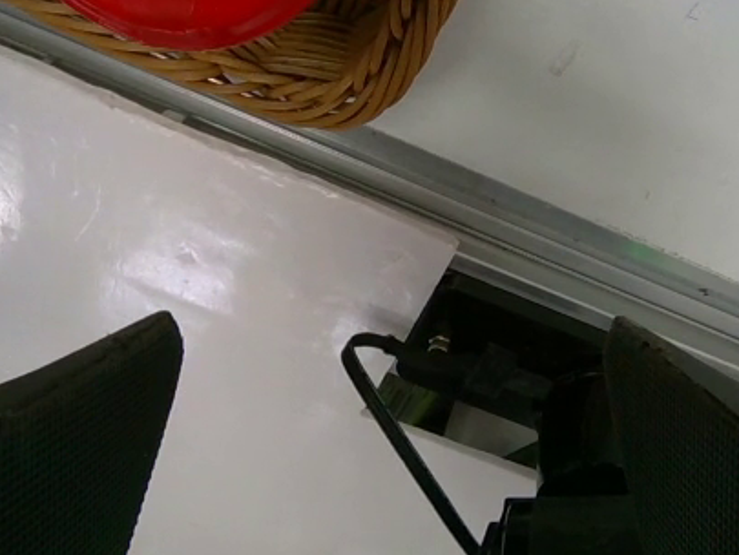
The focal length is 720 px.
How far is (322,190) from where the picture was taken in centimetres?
30.6

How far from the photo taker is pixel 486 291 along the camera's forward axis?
0.32m

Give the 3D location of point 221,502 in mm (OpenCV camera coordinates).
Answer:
(-97, 149, 486)

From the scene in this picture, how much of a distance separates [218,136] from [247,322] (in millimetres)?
103

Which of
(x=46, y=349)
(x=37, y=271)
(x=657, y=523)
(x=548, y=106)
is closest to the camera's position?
(x=657, y=523)

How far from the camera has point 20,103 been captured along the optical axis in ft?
1.01

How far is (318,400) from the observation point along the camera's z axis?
39.5cm

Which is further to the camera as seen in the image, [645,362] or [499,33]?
[499,33]

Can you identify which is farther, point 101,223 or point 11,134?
point 101,223

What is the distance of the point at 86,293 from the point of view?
1.234ft

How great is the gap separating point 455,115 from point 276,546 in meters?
0.36

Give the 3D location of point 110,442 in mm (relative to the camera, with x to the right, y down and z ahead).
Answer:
(-43, 27, 122)

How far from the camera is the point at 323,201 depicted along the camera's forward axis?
1.013ft

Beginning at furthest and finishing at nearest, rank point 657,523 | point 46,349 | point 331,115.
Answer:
point 46,349, point 331,115, point 657,523

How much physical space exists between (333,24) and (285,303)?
15.2 cm

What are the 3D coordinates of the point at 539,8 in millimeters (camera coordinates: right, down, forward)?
(59, -93, 240)

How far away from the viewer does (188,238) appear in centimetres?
33.7

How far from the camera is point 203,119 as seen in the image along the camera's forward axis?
0.996ft

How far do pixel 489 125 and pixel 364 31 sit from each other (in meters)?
0.07

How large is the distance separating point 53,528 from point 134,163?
23.5 centimetres

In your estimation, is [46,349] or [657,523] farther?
[46,349]

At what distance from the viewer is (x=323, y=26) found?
0.24 m
